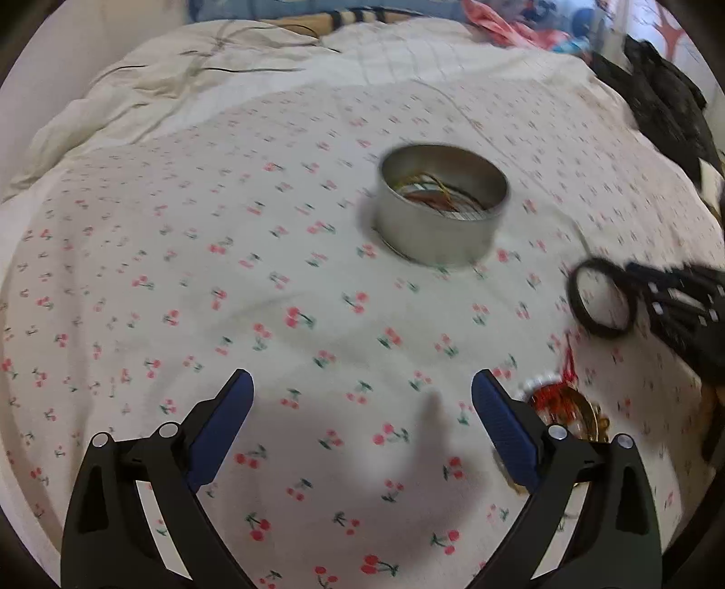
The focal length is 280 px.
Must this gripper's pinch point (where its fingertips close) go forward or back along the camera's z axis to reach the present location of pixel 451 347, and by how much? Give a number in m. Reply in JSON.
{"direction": "forward", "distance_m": 0.026}

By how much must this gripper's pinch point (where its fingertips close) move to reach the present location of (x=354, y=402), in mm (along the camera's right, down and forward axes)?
(-3, 25, 17)

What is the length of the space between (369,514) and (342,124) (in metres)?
0.37

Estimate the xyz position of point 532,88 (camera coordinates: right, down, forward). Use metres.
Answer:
(0.352, -0.424, 0.369)

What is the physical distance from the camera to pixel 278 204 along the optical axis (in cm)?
21.6

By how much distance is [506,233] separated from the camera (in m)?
0.20

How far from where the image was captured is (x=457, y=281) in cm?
18.1

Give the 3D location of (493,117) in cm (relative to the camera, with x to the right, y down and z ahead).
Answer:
(19.0, -25.4, 30.5)

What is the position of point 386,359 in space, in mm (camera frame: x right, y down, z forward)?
(15, 36, 156)

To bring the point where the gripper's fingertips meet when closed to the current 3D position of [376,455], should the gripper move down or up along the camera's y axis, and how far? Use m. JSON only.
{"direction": "down", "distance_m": 0.051}

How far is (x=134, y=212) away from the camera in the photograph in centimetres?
22.8

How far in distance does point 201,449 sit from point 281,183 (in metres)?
0.22

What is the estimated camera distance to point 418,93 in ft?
1.07

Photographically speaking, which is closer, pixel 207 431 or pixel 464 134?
pixel 207 431

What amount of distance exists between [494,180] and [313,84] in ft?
1.26

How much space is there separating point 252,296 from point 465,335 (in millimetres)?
138

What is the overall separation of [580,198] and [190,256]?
0.38 metres

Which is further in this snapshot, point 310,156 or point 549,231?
point 310,156

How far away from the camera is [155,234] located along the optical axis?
0.20 meters

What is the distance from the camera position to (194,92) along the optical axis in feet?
1.41

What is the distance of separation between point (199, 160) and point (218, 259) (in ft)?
0.60

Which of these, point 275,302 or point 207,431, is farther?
point 275,302

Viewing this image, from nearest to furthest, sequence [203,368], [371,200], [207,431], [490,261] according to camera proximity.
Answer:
[207,431]
[203,368]
[490,261]
[371,200]

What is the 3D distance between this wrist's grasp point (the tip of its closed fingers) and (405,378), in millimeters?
35

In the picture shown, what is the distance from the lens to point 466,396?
0.14 m

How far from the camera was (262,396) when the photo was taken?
15.1cm

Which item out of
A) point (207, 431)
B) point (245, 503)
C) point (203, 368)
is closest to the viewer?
point (207, 431)
